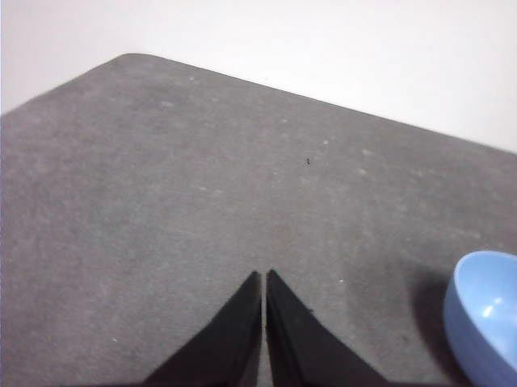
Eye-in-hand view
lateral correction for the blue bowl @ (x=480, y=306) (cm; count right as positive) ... 17.5
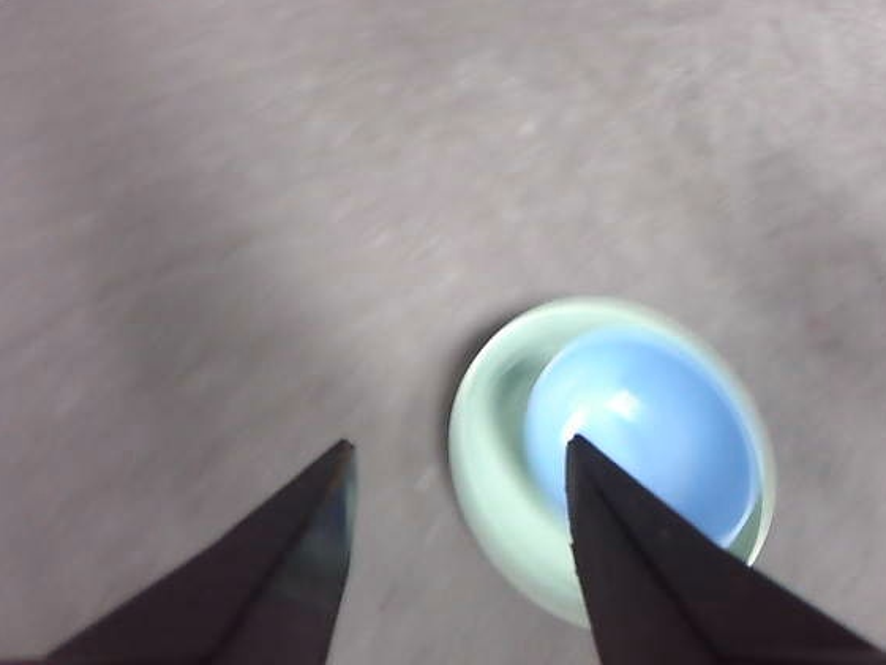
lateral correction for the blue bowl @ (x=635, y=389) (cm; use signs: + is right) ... 11.0
